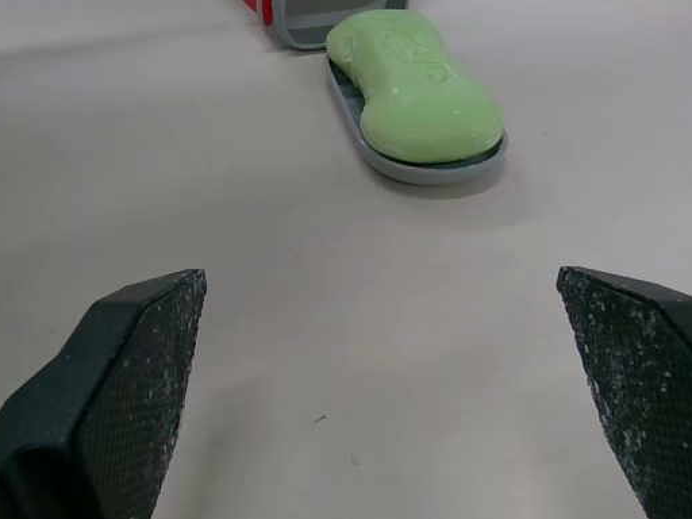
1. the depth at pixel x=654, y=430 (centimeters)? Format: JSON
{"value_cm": 7.5}
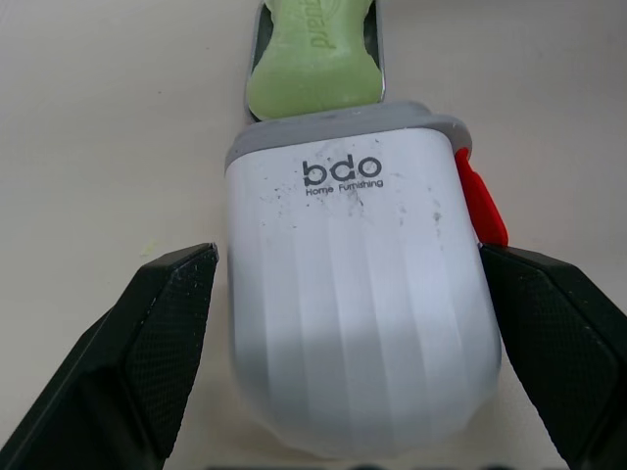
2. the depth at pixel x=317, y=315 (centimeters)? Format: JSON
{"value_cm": 8.1}
